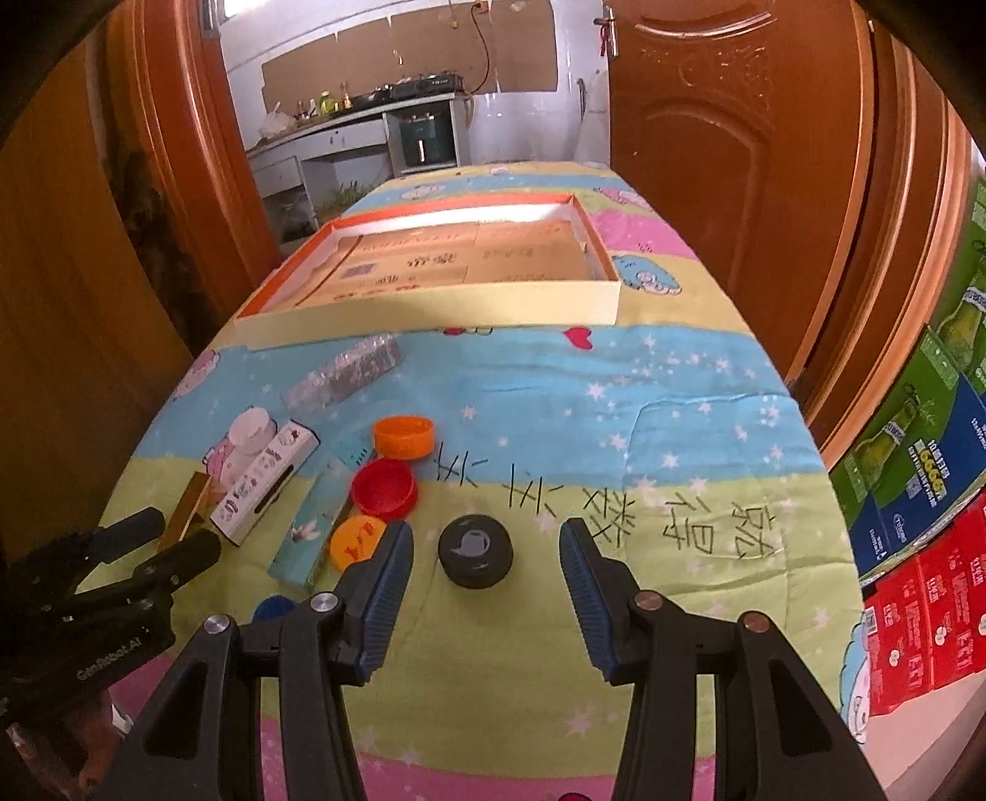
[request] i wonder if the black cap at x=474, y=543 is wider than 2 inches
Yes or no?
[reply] no
